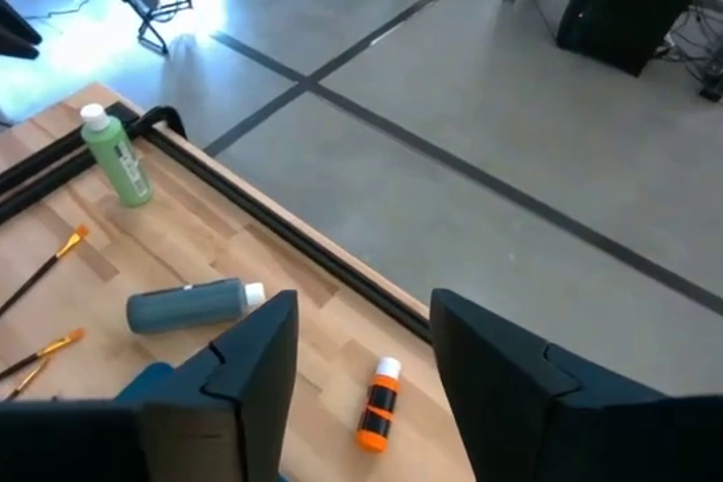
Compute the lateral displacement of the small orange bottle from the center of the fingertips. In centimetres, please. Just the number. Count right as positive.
+3.8

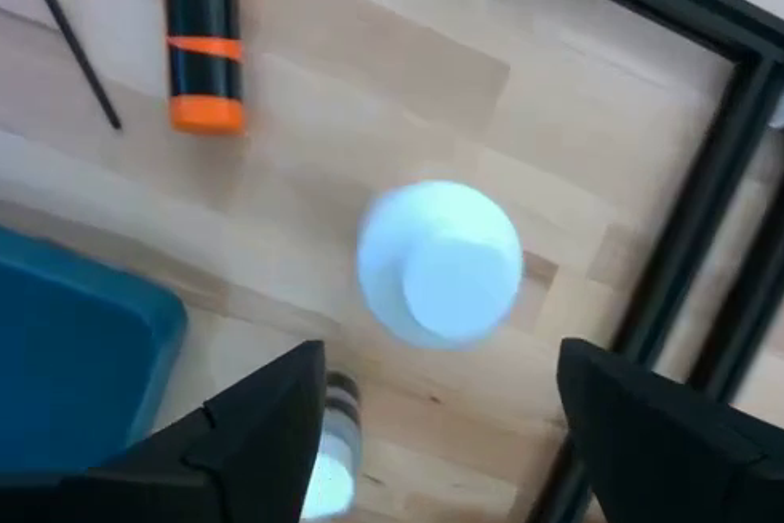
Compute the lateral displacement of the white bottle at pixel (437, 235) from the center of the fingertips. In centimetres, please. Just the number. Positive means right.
-0.3

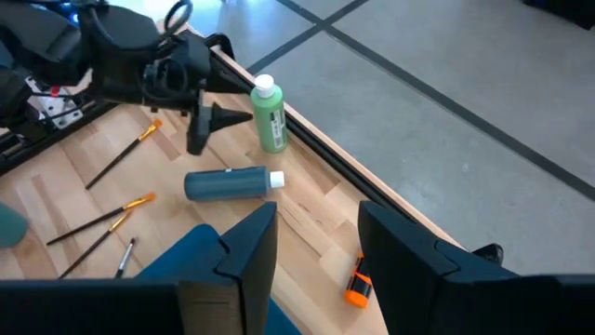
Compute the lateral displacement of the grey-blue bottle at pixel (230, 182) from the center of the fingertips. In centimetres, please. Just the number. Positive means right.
-11.8

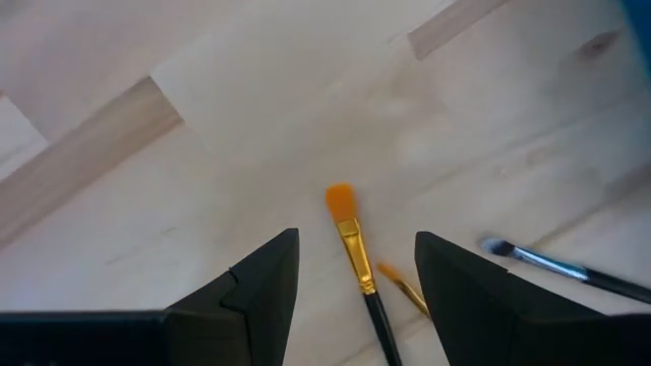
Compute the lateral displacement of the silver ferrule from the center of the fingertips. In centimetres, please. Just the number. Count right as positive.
+10.7

